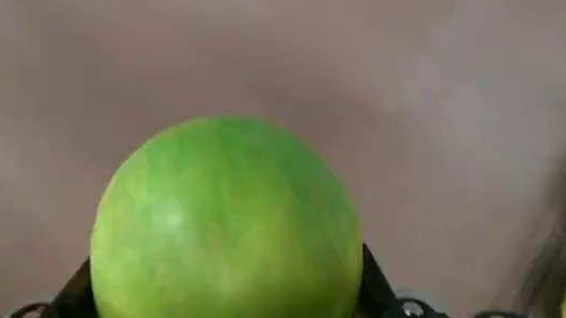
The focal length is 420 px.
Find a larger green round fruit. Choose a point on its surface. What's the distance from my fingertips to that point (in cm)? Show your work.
Where the fingertips would meet: at (236, 248), depth: about 15.6 cm
Larger green round fruit: at (228, 241), depth: about 9.8 cm
Forward = object depth - fingertip depth = 9.8 - 15.6 = -5.8 cm
Right of the fingertips: about 0.1 cm
Down from the fingertips: about -2.2 cm
Distance = sqrt(forward^2 + right^2 + down^2) = sqrt((-5.8)^2 + 0.1^2 + (-2.2)^2) = 6.2 cm
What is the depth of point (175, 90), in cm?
62.4
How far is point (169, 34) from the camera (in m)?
0.628
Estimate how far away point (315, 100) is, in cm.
55.5
